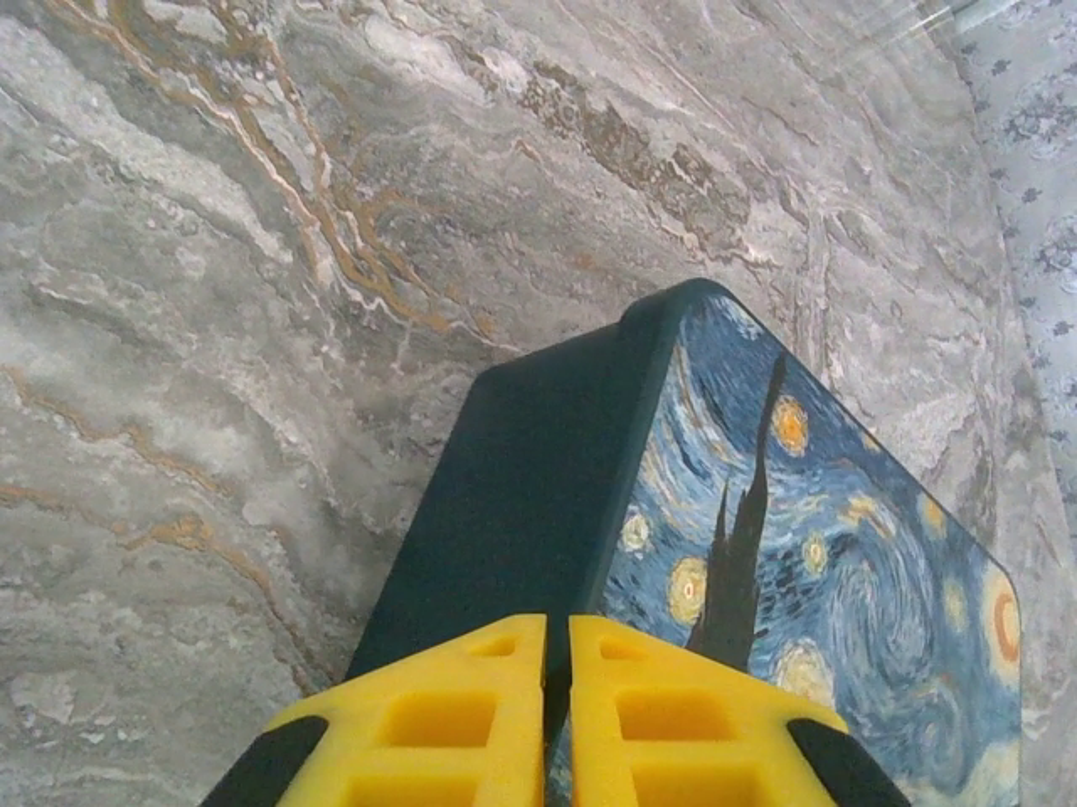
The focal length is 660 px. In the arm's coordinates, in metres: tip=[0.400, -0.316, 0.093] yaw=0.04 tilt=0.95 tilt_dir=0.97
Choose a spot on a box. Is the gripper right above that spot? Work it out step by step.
Box: at (539, 488)
Going straight down, the gripper lands at: (344, 624)
Offset right in the image ≈ 0.014 m
Offset up in the image ≈ 0.026 m
Image right, in the arm's axes = (cos(yaw), sin(yaw)) = (cos(0.04), sin(0.04)) = (0.999, 0.040)
Image up, in the arm's axes = (-sin(yaw), cos(yaw)) = (-0.040, 0.999)
Move = offset right × image right + offset up × image up = 0.014 × (0.999, 0.040) + 0.026 × (-0.040, 0.999) = (0.013, 0.027) m
Goal = tip + move = (0.400, -0.316) + (0.013, 0.027) = (0.413, -0.289) m
Distance to move = √(0.013² + 0.027²) = 0.030 m
Lined up (within 0.02 m)? 0.030 ≥ 0.02, so no
